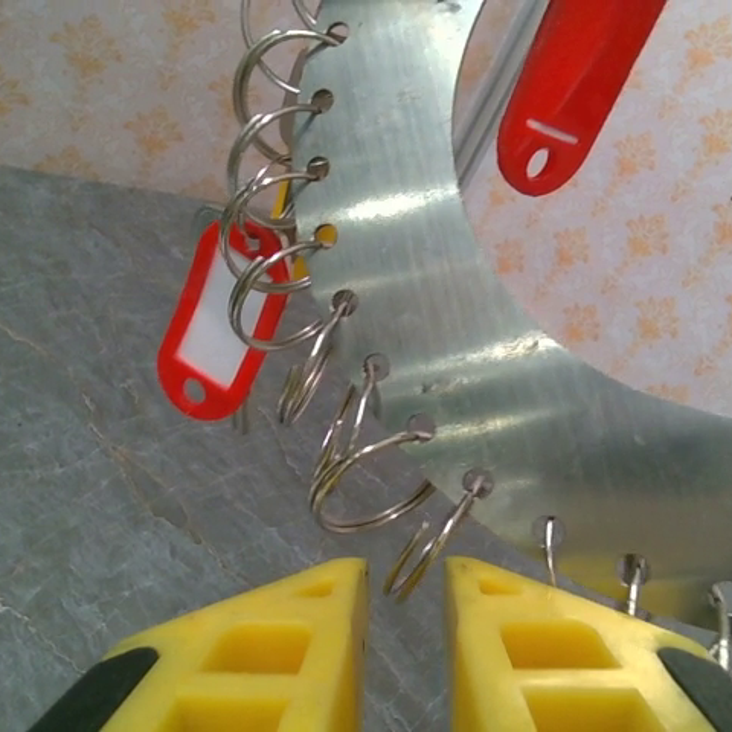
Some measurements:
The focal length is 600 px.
How far the fingers are from the red-tagged key at <586, 49> in cm? Answer: 9.0 centimetres
